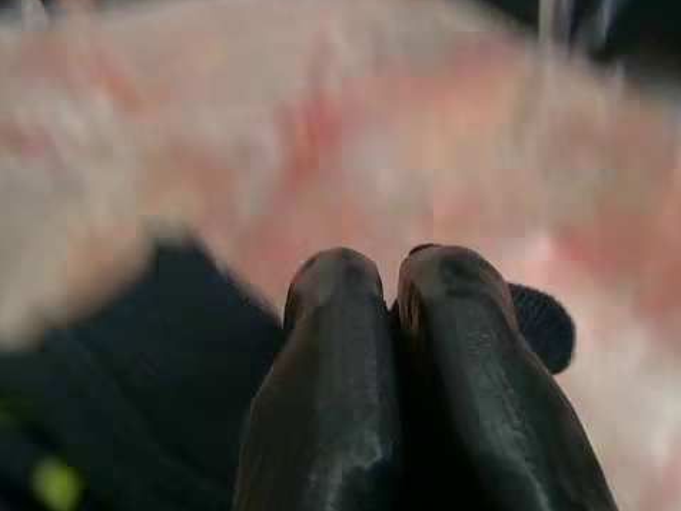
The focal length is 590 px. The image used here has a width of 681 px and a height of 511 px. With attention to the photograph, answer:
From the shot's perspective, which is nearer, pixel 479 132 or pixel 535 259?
pixel 535 259

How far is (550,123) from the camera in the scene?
0.420 meters

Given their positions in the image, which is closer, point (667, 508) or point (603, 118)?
point (667, 508)

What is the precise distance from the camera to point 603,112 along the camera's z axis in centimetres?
42.7

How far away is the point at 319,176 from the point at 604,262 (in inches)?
7.23

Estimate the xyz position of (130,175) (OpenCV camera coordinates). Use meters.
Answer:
(-0.147, -0.056, 0.410)

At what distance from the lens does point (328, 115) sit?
17.89 inches

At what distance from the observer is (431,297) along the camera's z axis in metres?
0.074

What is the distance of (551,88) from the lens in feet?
1.520

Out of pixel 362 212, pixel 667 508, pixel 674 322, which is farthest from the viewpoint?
pixel 362 212

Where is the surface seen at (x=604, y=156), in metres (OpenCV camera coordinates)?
(0.175, -0.065, 0.381)

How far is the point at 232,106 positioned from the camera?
477 mm

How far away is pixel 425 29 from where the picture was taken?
22.71 inches

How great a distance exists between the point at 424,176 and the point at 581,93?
0.172 meters

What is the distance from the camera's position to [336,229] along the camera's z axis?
1.131 feet

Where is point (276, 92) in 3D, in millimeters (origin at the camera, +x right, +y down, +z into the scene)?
(-54, -138, 489)

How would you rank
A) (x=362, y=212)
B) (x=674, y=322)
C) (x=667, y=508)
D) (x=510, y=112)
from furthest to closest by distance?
1. (x=510, y=112)
2. (x=362, y=212)
3. (x=674, y=322)
4. (x=667, y=508)

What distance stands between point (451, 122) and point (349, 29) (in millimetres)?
225

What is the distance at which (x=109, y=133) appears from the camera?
46.0cm

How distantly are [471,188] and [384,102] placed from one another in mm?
133

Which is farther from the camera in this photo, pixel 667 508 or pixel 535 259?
pixel 535 259

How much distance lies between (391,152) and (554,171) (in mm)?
109

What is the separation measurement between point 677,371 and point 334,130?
277 millimetres
